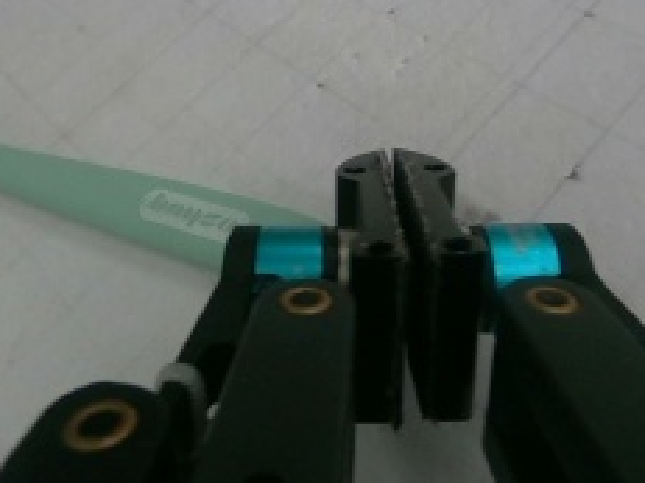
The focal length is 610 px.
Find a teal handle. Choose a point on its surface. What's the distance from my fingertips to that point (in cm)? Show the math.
Where the fingertips would meet: at (374, 216), depth: about 11.2 cm
Teal handle: at (171, 216), depth: about 12.1 cm
Ahead = object depth - fingertip depth = 12.1 - 11.2 = 0.9 cm
Right of the fingertips: about -4.0 cm
Down from the fingertips: about 0.1 cm
Distance = sqrt(ahead^2 + right^2 + down^2) = sqrt(0.9^2 + (-4.0)^2 + 0.1^2) = 4.1 cm
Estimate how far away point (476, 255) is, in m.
0.072
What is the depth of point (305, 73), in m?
0.141
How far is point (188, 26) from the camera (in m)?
0.158
